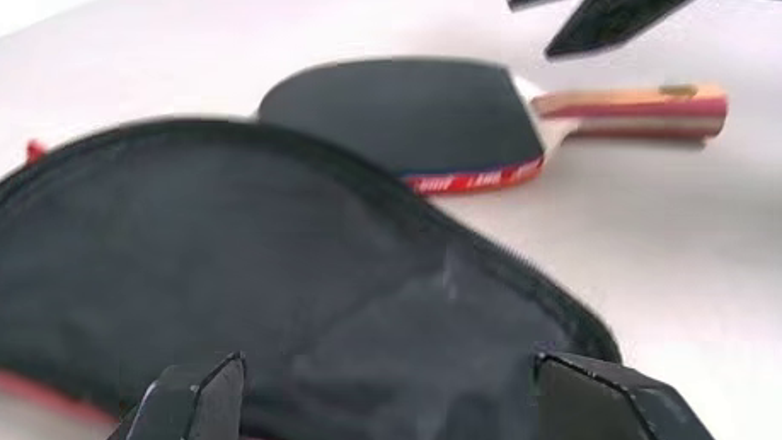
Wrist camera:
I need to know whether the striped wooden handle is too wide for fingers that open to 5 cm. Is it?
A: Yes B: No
B
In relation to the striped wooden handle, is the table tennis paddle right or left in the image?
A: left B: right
A
